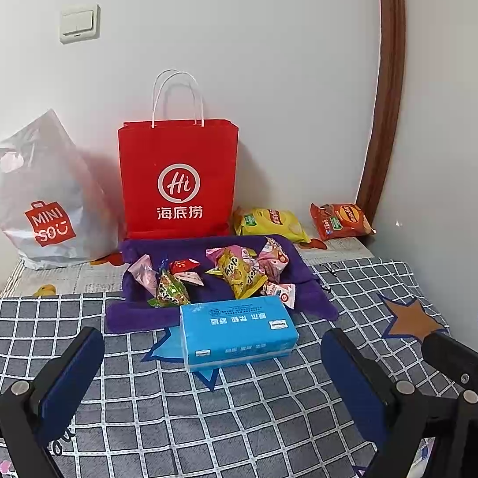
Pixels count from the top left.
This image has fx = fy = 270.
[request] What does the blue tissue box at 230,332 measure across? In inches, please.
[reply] 3.7
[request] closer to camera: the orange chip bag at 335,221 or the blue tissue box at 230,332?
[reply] blue tissue box
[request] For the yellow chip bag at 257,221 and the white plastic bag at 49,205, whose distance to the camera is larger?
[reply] yellow chip bag
